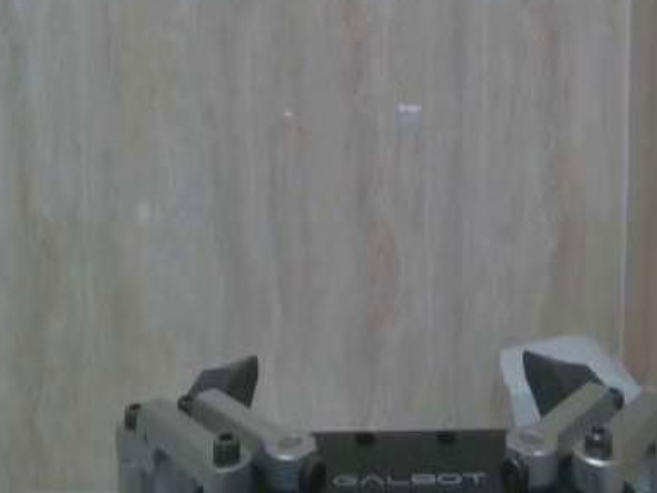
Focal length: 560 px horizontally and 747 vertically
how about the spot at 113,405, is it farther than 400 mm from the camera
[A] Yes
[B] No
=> A
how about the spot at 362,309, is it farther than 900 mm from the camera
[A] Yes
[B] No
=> B
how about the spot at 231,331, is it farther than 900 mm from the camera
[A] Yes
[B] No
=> B
